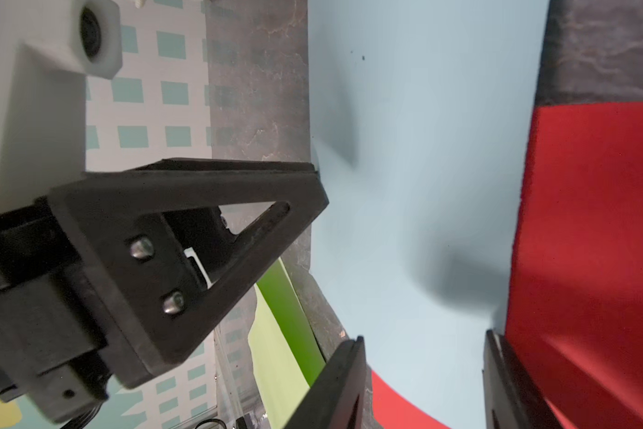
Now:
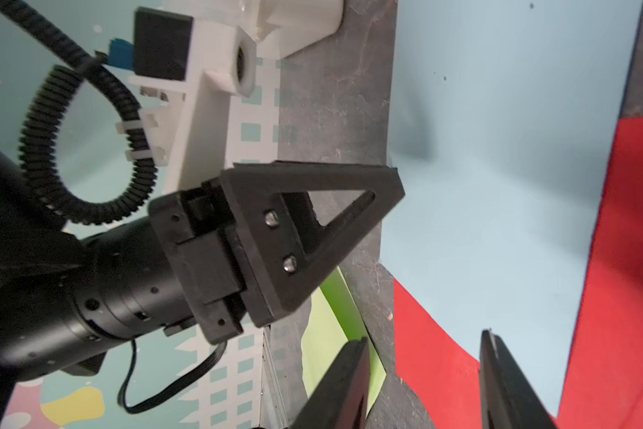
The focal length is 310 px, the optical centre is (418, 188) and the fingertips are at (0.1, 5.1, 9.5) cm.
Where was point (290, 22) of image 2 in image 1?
out of view
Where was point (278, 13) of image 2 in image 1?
out of view
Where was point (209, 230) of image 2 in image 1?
[36, 275]
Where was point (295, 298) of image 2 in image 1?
[183, 346]
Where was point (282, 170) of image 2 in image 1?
[155, 182]
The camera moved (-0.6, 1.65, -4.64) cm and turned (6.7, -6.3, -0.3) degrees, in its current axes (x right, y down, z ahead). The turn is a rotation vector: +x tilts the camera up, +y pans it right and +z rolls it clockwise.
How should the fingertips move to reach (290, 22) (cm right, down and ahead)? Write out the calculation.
Same point in image 1: out of view, so can't triangulate
Depth: about 26.3 cm
Right of the camera: about -10.8 cm
Down from the camera: about -13.1 cm
From the fingertips = (right, down, depth) - fingertips = (-10.8, -13.1, 26.3) - (0.1, 5.1, 9.5) = (-10.9, -18.2, 16.8) cm
Would closing now pinch that exact spot? no
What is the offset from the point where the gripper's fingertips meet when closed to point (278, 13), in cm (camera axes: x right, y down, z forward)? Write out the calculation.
Same point in image 1: out of view, so can't triangulate
Depth: about 24.8 cm
Right of the camera: about -11.2 cm
Down from the camera: about -13.1 cm
From the fingertips = (right, down, depth) - fingertips = (-11.2, -13.1, 24.8) - (0.1, 5.1, 9.5) = (-11.3, -18.2, 15.3) cm
Would closing now pinch that exact spot? no
